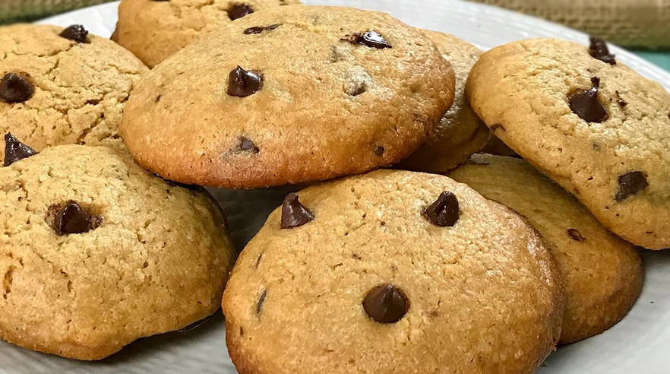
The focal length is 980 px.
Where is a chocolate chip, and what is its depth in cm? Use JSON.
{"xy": [368, 39], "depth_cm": 19.5}
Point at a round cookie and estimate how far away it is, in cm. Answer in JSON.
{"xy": [289, 99], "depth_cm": 18.1}
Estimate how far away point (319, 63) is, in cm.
18.8
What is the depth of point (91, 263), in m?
0.175
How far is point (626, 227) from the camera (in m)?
0.184
